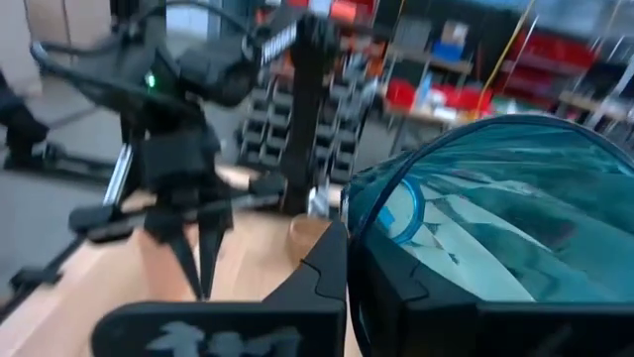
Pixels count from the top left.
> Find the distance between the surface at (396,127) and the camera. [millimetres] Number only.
4073
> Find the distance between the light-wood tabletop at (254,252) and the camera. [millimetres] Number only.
629
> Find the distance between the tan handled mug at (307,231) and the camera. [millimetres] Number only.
650
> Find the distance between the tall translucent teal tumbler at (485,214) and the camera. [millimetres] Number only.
139
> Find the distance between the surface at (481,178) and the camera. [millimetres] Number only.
136
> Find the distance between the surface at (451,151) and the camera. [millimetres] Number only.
131
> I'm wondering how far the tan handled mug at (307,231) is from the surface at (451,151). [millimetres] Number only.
537
